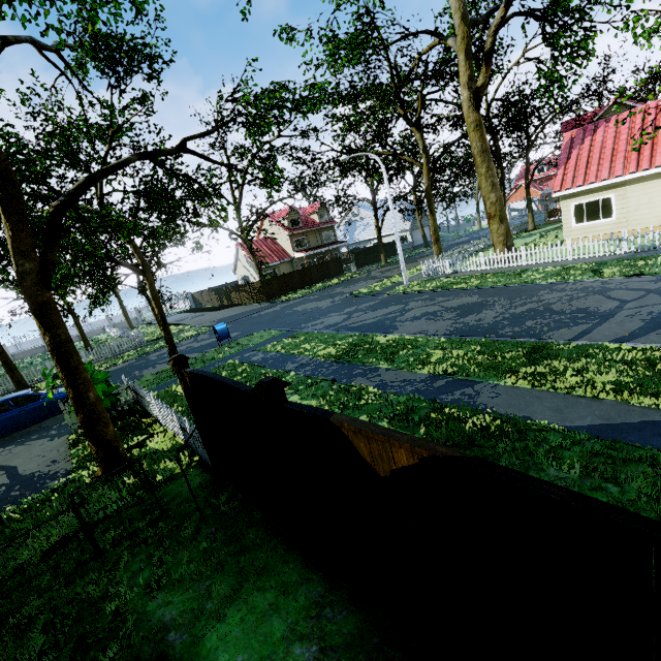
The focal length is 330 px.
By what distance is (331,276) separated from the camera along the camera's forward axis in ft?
129

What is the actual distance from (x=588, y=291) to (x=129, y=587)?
1514cm

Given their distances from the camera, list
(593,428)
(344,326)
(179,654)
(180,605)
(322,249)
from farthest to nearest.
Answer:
(322,249) → (344,326) → (593,428) → (180,605) → (179,654)

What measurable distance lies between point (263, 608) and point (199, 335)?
74.7ft

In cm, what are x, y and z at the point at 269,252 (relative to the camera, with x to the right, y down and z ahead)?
(-766, -973, 4122)

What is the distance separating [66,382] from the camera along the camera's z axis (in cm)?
655

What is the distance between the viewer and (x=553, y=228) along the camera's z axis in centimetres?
3039

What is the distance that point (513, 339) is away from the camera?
9773 mm

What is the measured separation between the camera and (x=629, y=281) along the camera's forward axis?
39.5 ft

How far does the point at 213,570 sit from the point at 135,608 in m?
0.97

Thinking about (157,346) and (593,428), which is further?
(157,346)

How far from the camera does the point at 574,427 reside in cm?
545

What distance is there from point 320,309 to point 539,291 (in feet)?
41.4

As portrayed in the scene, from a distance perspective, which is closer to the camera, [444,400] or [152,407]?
[444,400]

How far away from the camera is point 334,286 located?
32.1 meters

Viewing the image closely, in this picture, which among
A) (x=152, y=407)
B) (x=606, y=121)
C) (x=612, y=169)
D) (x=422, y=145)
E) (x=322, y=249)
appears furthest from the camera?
(x=322, y=249)

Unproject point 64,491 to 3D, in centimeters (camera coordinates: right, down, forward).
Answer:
(-571, 345, 710)

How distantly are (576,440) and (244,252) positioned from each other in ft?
129

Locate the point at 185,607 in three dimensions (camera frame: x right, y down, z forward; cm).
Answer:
(-174, 332, 396)

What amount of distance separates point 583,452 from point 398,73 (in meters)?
32.3

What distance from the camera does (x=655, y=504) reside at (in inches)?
151

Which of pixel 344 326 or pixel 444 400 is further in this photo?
pixel 344 326

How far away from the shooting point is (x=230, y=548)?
179 inches
